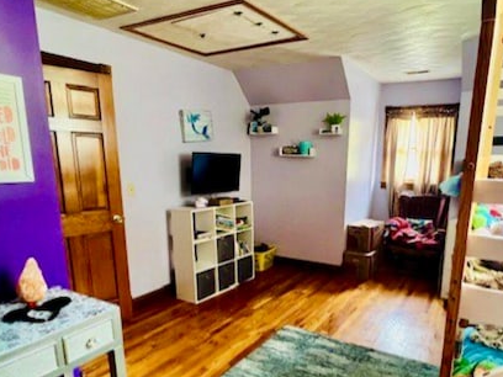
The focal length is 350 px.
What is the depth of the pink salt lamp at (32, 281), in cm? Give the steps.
Edges: (26, 260), (41, 302)
Actual size ≈ 20.1 cm
Size in the image = √((41 - 26)² + (302 - 260)²) = 45 px
Distance = focal length · actual size / size in the image = 350 · 20.1 / 45 = 156.3 cm
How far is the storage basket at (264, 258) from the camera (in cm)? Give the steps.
Edges: (263, 243), (263, 271)
Actual size ≈ 35.7 cm
Size in the image = 271 - 243 = 28 px
Distance = focal length · actual size / size in the image = 350 · 35.7 / 28 = 446.3 cm
